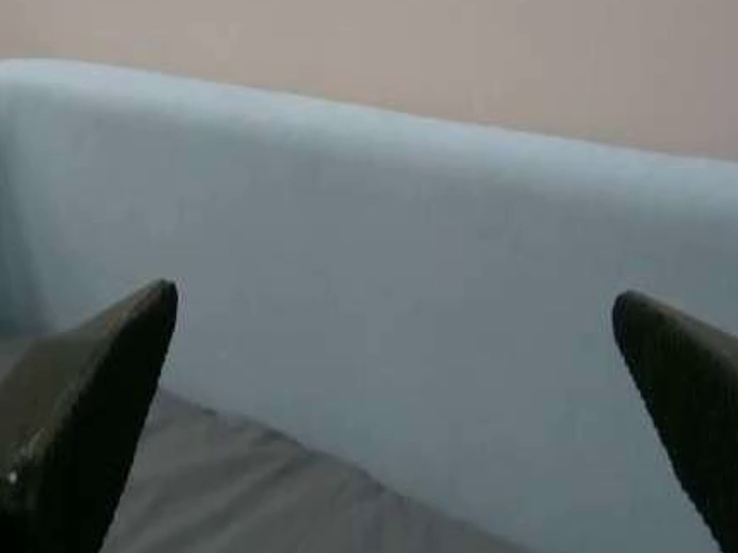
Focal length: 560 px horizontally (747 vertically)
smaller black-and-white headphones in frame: no
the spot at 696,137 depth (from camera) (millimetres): 694
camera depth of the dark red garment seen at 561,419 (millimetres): not found
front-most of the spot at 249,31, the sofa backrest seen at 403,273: sofa backrest seen at 403,273
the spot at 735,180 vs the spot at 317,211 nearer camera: spot at 735,180
